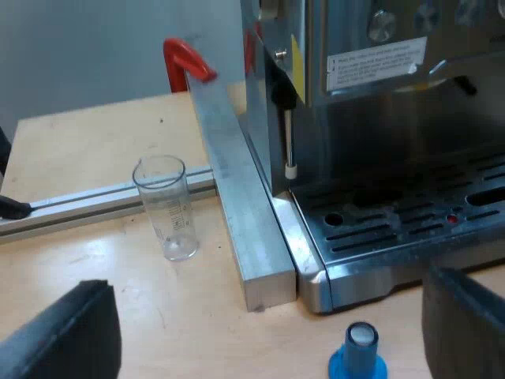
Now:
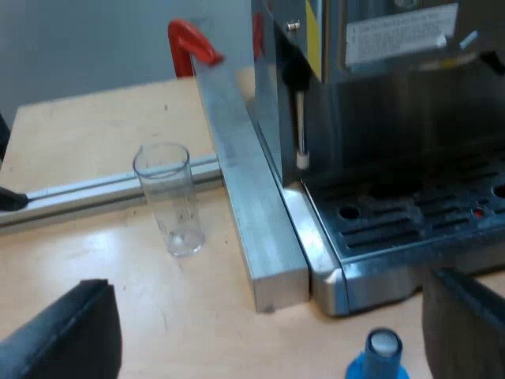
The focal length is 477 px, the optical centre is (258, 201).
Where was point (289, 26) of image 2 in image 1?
[277, 54]
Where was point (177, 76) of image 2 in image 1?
[172, 91]
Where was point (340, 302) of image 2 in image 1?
[324, 301]
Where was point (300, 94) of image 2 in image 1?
[288, 112]
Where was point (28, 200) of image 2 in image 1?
[32, 209]
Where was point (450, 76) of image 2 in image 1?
[425, 95]
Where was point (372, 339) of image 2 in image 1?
[352, 331]
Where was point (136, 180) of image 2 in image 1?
[135, 190]
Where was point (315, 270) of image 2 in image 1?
[301, 272]
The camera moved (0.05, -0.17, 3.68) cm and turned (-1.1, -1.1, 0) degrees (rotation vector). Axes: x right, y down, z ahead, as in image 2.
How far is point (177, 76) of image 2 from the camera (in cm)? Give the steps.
In image 1: (172, 91)
Lens distortion: small
Corrected for the turn = (172, 91) rotated by (1.1, 1.1, 0) degrees = (181, 82)
Parallax in y = 82 - 76 = 6 px, too small to triangulate
Depth by eye ≈ 80.5 cm
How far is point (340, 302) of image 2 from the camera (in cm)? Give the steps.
In image 1: (324, 301)
Lens distortion: small
Corrected for the turn = (324, 301) rotated by (1.1, 1.1, 0) degrees = (333, 292)
Parallax in y = 292 - 302 = -10 px
Pixels from centre = 292 - 201 = 91 px
Depth = (focal length · move down - pixels from centre · move ahead) / parallax = (477 · (-0.17) - 91 · 3.68) / (-10) = (-81.09 - 334.88) / (-10) = -415.97 / (-10) = 41.6 cm
